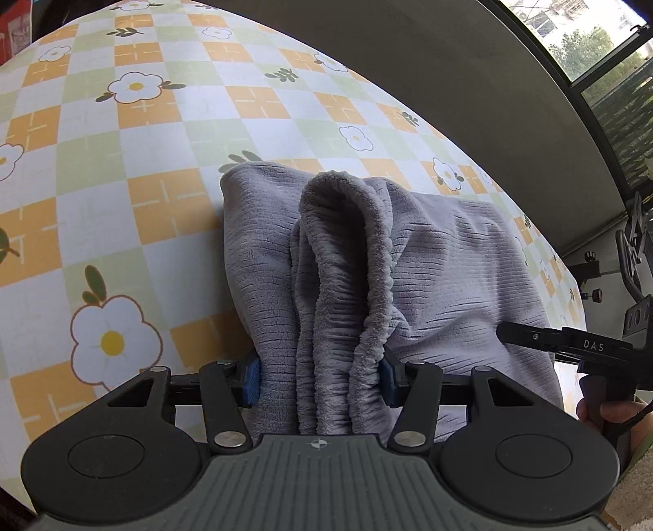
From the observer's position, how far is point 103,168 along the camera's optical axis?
0.509 feet

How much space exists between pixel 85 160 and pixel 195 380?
171mm

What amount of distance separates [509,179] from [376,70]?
696mm

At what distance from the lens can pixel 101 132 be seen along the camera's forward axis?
6.35 inches

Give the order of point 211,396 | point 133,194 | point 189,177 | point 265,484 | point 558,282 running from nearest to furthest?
point 265,484 < point 211,396 < point 133,194 < point 189,177 < point 558,282

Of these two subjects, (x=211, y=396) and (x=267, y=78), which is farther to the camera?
(x=267, y=78)

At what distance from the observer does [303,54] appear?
13.34 inches

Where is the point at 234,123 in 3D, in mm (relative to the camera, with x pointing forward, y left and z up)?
(223, 71, 125)

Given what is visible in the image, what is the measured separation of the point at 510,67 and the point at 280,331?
3.672ft

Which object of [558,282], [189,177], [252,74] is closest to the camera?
[189,177]

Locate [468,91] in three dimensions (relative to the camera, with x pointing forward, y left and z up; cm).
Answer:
(82.0, -51.0, 63.6)

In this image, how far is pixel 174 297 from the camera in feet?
0.497

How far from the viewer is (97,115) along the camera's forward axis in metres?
0.164

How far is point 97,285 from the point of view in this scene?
131 mm

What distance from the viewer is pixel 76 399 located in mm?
104

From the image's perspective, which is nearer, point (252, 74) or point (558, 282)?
point (252, 74)

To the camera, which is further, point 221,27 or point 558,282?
point 558,282

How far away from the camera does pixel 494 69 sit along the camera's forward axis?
2.355ft

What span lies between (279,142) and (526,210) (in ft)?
4.402

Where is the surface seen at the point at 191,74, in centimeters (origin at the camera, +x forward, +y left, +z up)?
(22.7, 12.3, 19.3)

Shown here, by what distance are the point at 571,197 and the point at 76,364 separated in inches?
62.08

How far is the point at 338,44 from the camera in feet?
2.614

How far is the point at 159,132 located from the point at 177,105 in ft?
0.127
